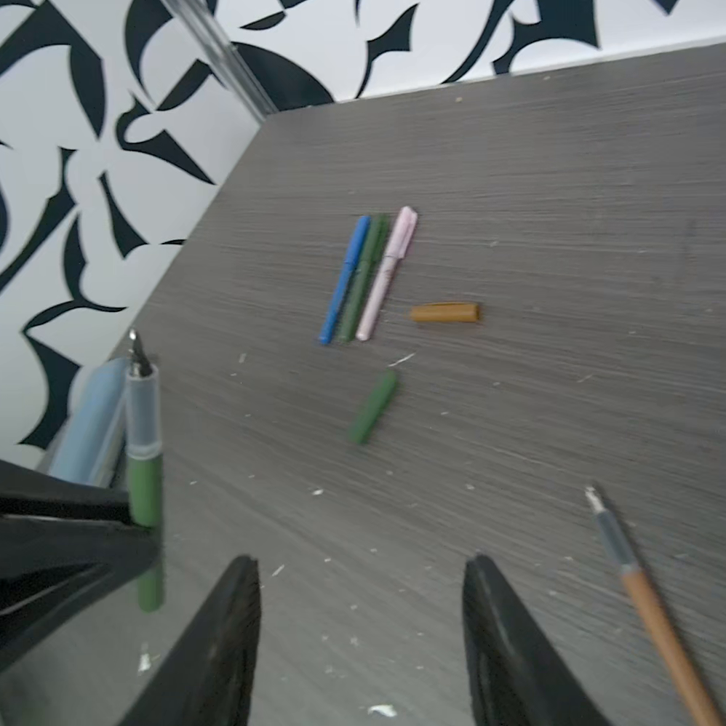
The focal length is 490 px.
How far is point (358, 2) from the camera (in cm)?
60.1
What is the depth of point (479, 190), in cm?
46.6
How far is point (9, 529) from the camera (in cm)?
16.1
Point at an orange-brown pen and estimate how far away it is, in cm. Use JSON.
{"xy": [639, 587], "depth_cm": 24.5}
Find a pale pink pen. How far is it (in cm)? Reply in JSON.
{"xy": [401, 232], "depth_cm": 47.4}
